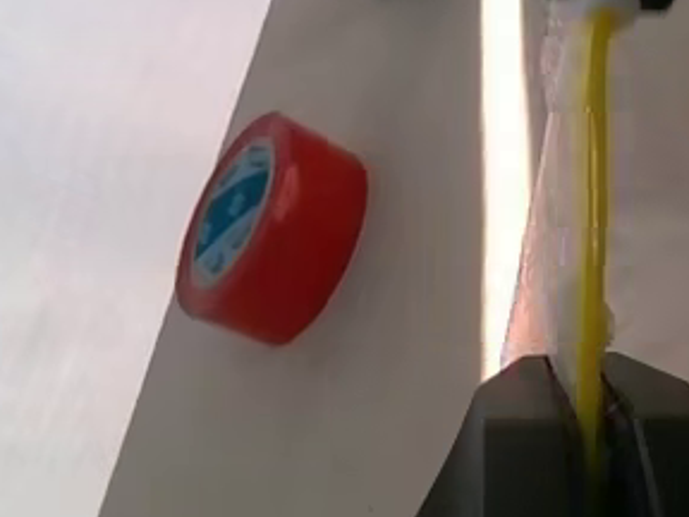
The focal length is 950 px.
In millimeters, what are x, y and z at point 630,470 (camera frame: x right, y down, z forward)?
(21, 16, 68)

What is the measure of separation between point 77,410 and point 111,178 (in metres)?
0.199

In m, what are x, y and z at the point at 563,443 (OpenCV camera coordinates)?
(0.017, 0.015, 0.073)

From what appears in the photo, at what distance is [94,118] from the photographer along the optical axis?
0.848 metres

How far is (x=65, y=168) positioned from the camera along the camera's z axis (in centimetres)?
83.5

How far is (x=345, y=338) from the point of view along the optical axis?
44.1cm

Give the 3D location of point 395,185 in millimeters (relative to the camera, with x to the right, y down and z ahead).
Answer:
(25, -34, 460)

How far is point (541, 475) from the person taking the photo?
0.230ft

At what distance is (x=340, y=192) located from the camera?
472 mm

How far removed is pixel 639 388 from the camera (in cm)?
7.7

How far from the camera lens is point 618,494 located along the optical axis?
7.0 centimetres

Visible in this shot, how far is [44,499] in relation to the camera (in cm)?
82.6

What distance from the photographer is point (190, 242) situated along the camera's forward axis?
1.730 feet
